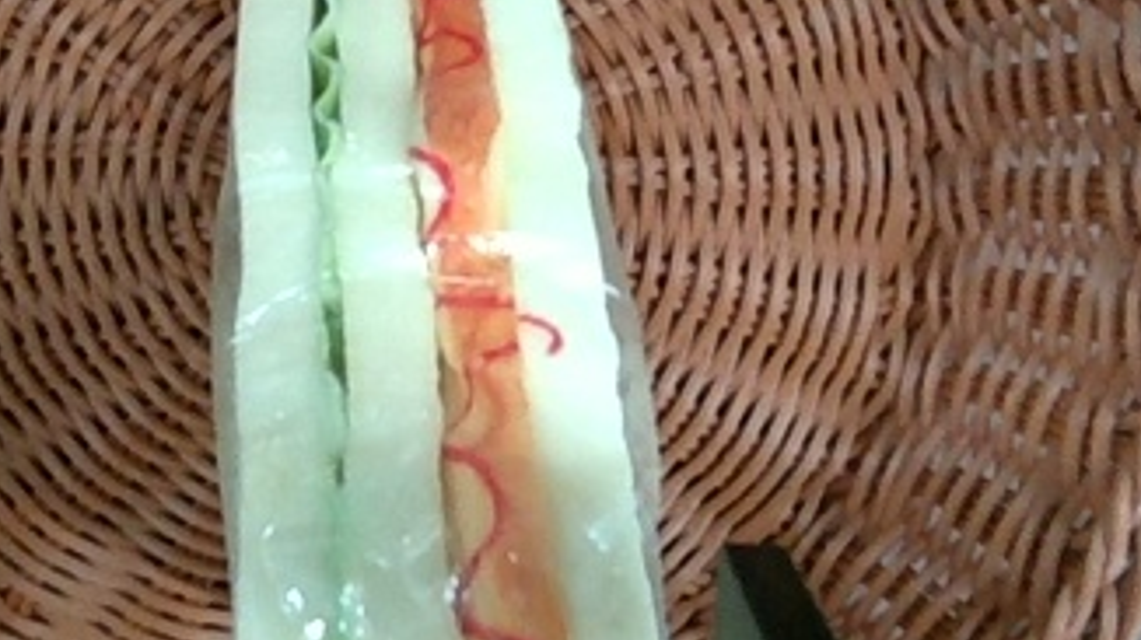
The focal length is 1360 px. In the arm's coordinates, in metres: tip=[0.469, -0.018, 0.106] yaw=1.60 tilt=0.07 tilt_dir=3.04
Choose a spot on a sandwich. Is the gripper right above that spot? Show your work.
Sandwich: at (428, 400)
Spot straight below the gripper: (328, 571)
Offset right in the image ~ 0.013 m
Offset up in the image ~ 0.018 m
Image right, in the arm's axes = (cos(yaw), sin(yaw)) = (cos(1.60), sin(1.60)) = (-0.029, 1.000)
Image up, in the arm's axes = (-sin(yaw), cos(yaw)) = (-1.000, -0.029)
Move = offset right * image right + offset up * image up = 0.013 * (-0.029, 1.000) + 0.018 * (-1.000, -0.029) = (-0.018, 0.012) m
New position = tip + move = (0.469, -0.018) + (-0.018, 0.012) = (0.451, -0.006) m
Distance to move = sqrt((-0.018)**2 + 0.012**2) = 0.022 m
Lined up (within 0.02 m)? 0.022 >= 0.02, so no
